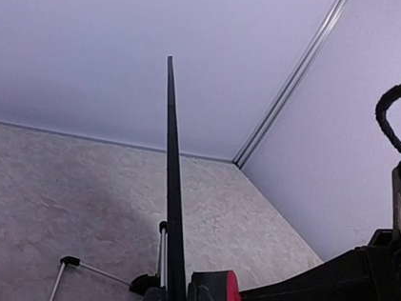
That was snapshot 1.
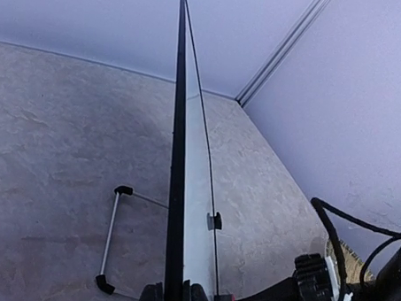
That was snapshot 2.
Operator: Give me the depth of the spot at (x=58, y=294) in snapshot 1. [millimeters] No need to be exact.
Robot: roughly 360 mm
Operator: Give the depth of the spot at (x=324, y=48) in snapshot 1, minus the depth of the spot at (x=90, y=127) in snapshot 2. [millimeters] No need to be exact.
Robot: 499 mm
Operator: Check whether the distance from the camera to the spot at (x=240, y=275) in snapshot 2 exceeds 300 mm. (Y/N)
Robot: Y
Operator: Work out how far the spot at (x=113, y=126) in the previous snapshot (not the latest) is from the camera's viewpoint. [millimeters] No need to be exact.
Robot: roughly 766 mm
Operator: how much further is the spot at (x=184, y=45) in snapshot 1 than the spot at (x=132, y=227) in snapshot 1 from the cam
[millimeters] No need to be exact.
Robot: roughly 189 mm
